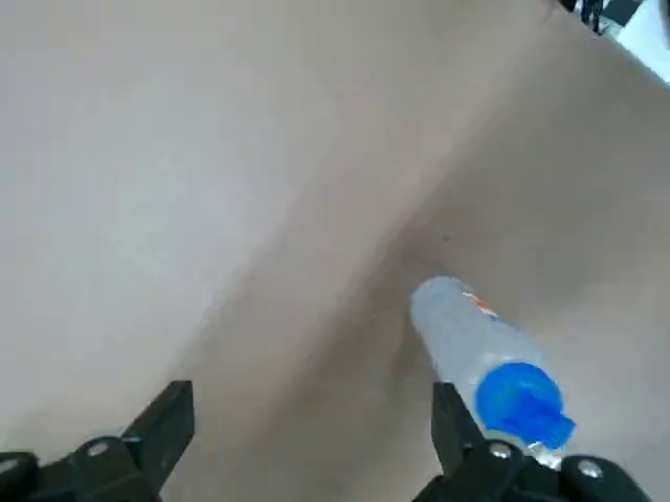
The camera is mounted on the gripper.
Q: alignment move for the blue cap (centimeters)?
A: For the TCP to aim directly at the blue cap, the required in-plane correction is 13.4 cm to the right and 6.6 cm down.
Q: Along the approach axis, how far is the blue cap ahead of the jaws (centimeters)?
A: Along where the gripper points, the separation between its tips and the blue cap is 12.3 cm.
